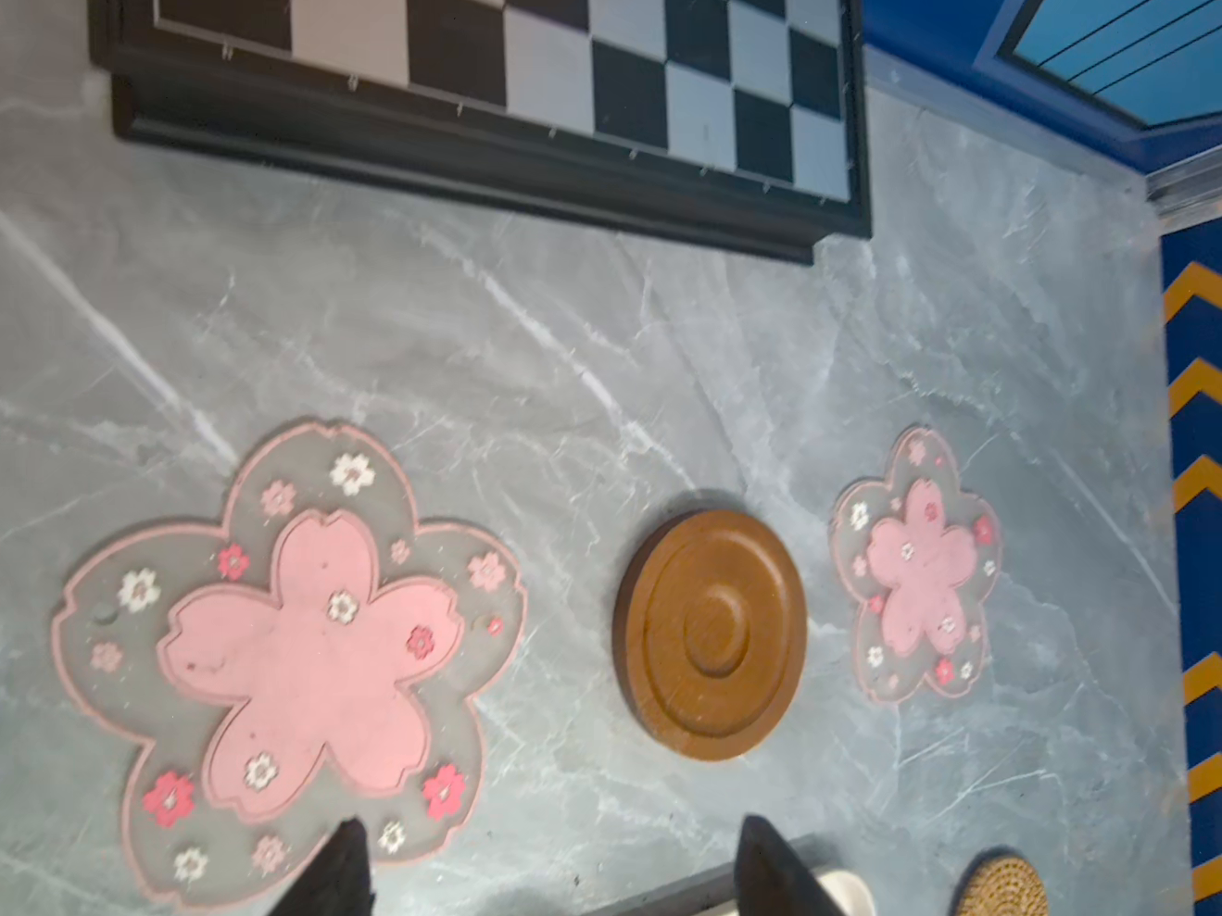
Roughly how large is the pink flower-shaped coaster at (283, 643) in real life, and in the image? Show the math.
True size ≈ 13.9 cm
Edge pixels: (236, 478), (378, 859)
Size in the image = √((378 - 236)² + (859 - 478)²) = 407 px
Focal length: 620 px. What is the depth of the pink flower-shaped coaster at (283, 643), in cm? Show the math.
Distance from the camera = focal length · true size / size in the image = 620 · 13.9 / 407 = 21.2 cm
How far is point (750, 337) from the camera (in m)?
0.321
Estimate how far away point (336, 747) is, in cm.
22.4
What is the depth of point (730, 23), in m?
0.272
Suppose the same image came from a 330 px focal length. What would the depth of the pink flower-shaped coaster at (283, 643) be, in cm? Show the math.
Distance from the camera = focal length · true size / size in the image = 330 · 13.9 / 407 = 11.3 cm
